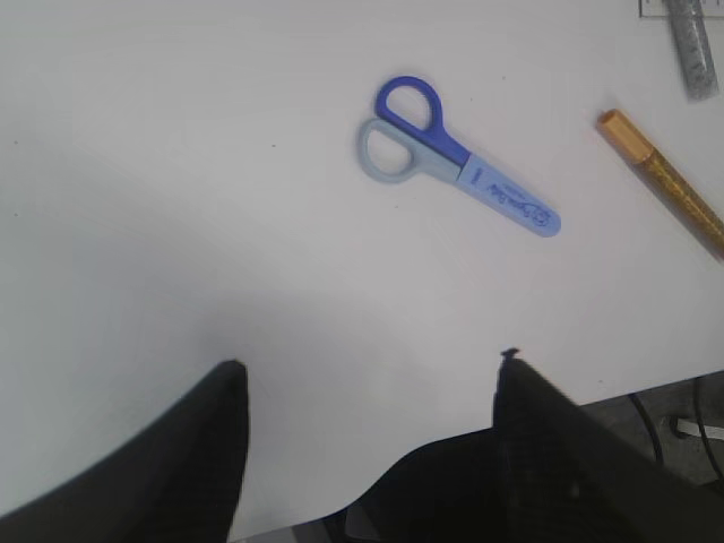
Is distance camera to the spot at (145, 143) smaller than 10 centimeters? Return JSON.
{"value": false}
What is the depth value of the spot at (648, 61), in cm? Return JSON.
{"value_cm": 31.6}
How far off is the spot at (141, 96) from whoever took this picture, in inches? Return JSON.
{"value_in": 9.3}
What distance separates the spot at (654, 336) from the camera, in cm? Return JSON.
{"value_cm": 33.8}
